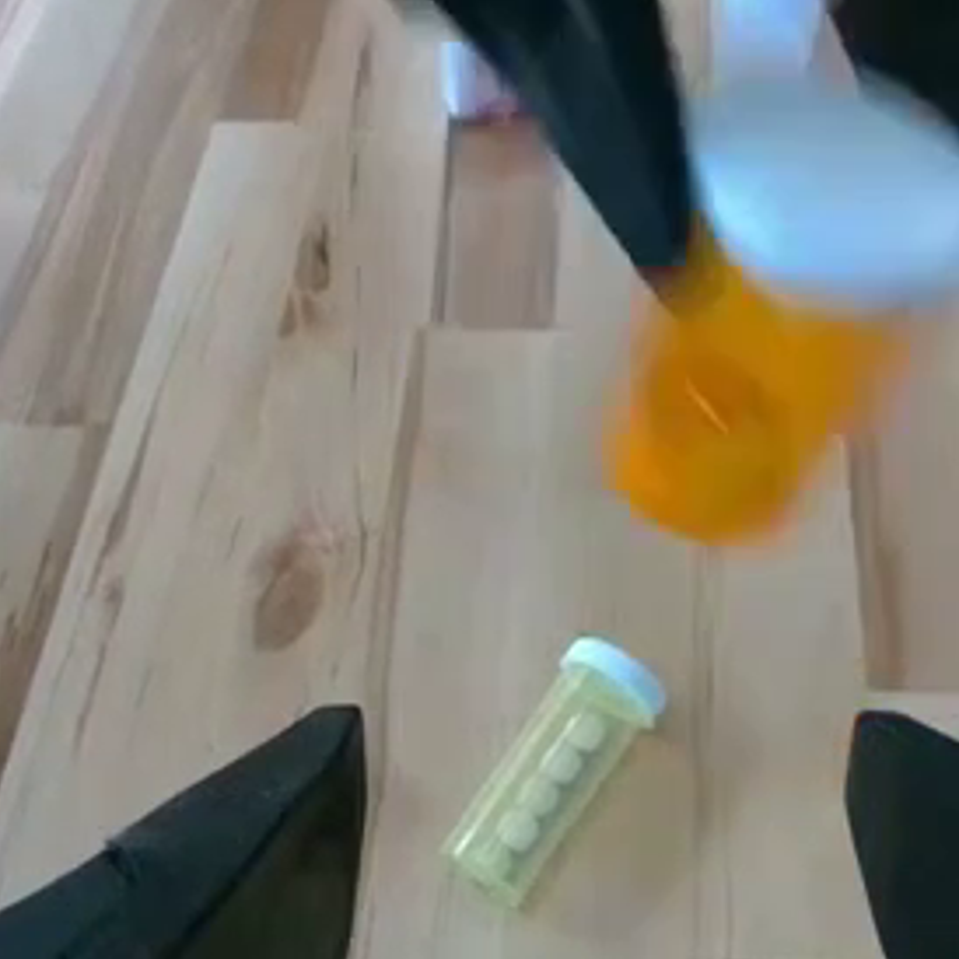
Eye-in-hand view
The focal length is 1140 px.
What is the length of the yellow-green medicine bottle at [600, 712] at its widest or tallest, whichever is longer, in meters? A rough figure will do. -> 0.06
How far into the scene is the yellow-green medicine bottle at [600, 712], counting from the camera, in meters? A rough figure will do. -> 0.29
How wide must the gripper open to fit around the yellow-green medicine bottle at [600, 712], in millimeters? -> 23
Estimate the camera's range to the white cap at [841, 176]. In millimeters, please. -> 155
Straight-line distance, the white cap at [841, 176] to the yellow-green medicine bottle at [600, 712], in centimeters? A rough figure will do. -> 16
